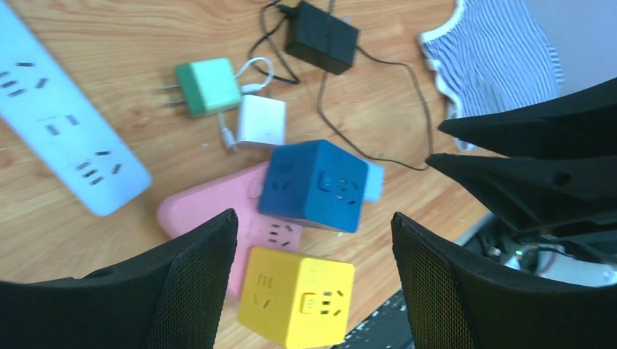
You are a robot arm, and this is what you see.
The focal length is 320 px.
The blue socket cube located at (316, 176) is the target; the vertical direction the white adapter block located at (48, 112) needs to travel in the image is down.
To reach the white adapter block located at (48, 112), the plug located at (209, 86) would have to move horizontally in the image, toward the left.
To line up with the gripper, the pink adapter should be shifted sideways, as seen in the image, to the right.
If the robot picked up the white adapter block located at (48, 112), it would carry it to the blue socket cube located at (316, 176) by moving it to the right in the frame.
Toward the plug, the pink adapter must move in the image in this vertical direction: up.
